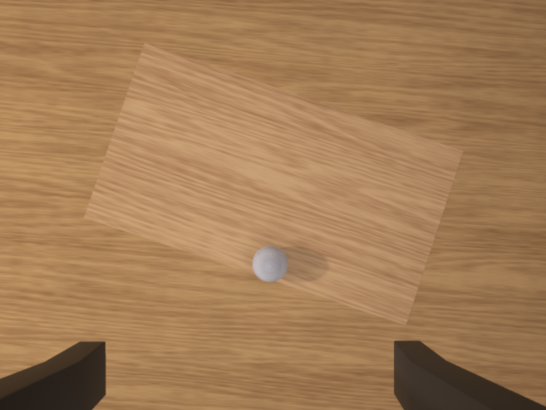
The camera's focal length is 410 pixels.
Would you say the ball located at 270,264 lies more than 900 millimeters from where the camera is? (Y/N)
N
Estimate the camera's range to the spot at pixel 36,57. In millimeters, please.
479
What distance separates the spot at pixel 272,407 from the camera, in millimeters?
470
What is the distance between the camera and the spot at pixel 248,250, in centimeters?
47.3
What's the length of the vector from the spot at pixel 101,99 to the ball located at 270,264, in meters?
0.274
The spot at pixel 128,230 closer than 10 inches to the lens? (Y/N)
N
